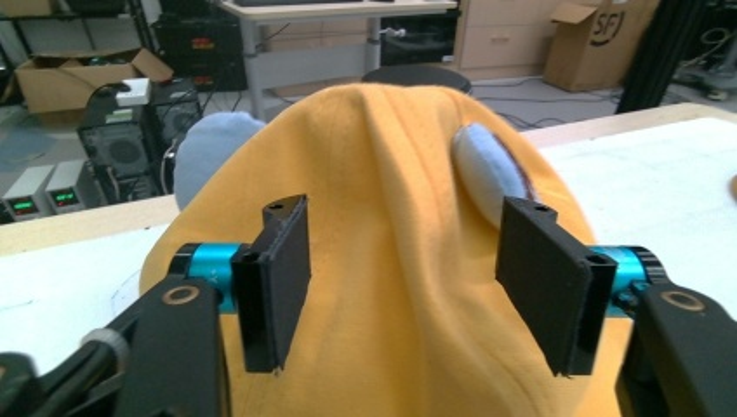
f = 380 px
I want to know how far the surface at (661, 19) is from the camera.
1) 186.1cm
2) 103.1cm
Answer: 2
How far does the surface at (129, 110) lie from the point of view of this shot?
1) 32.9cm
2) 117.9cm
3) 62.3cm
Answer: 2
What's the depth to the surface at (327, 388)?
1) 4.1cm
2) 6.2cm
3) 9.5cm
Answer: 3
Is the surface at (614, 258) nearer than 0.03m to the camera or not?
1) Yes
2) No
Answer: 2
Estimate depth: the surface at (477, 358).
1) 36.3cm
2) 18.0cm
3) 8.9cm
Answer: 3
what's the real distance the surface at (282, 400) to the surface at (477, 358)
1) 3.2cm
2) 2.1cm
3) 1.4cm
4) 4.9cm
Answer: 4
